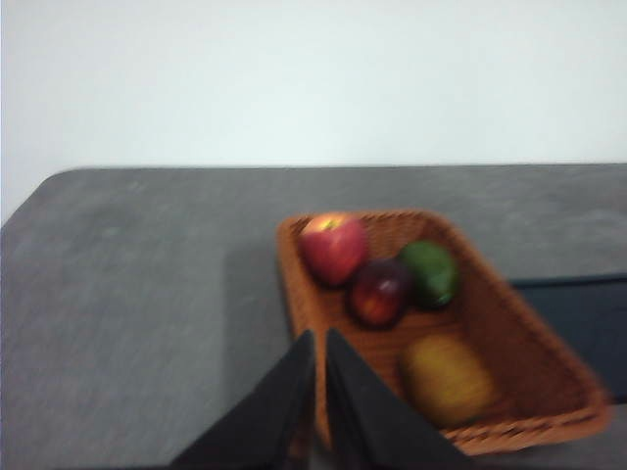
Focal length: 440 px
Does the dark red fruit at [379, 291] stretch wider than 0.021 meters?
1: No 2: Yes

2

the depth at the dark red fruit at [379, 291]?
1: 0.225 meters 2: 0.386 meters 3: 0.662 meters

2

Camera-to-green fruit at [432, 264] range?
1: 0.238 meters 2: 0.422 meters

2

